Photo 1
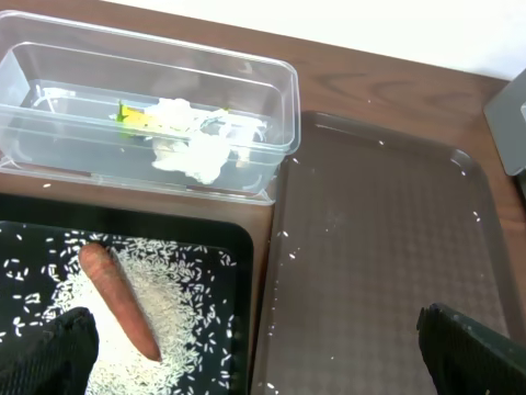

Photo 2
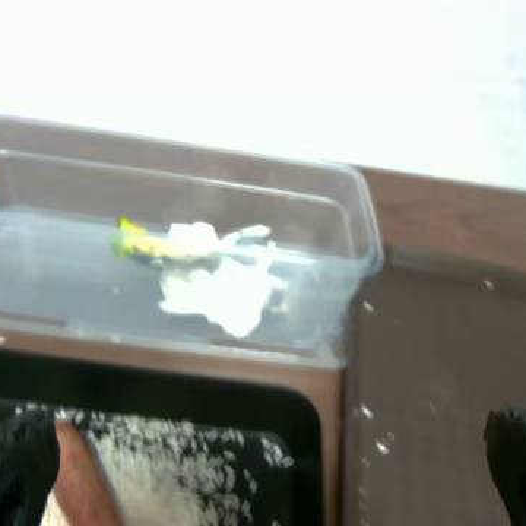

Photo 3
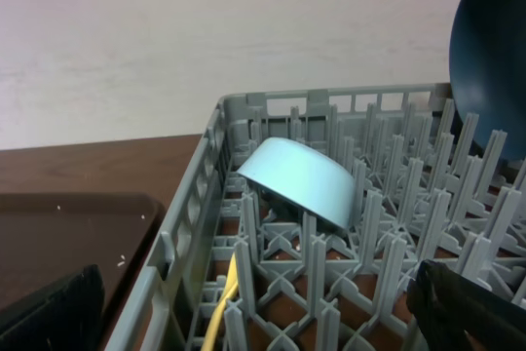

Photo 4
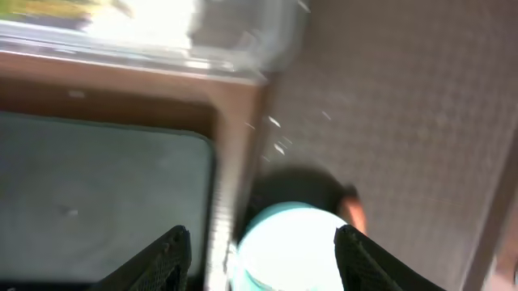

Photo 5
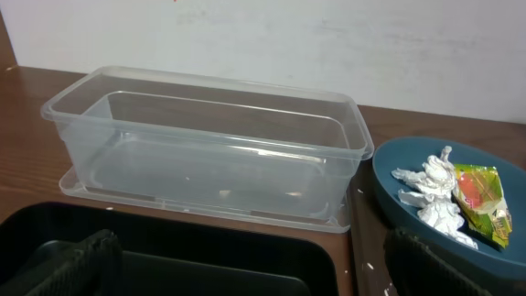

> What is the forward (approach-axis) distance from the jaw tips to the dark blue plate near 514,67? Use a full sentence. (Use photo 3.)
The forward offset of the dark blue plate near 514,67 from the gripper's fingertips along the gripper's axis is 305 mm.
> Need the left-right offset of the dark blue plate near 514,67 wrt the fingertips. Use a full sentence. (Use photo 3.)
The side-to-side move that centers the gripper on the dark blue plate near 514,67 is 297 mm to the right.
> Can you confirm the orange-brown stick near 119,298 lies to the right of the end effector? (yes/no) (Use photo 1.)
no
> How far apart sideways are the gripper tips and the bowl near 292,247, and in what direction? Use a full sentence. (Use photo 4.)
The lateral shift required before the jaws line up with the bowl near 292,247 is 33 mm to the right.
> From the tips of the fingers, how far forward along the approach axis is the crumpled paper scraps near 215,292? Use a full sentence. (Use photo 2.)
The remaining forward travel before the fingers are even with the crumpled paper scraps near 215,292 is 220 mm.
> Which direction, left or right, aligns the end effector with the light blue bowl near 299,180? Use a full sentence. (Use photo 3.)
Measured against the claw, the light blue bowl near 299,180 lies right.
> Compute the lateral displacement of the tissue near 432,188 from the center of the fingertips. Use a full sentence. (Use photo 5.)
The lateral shift required before the jaws line up with the tissue near 432,188 is 218 mm to the right.
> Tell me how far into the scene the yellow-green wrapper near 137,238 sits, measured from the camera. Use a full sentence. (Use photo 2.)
The yellow-green wrapper near 137,238 has a depth from the camera of 295 mm.
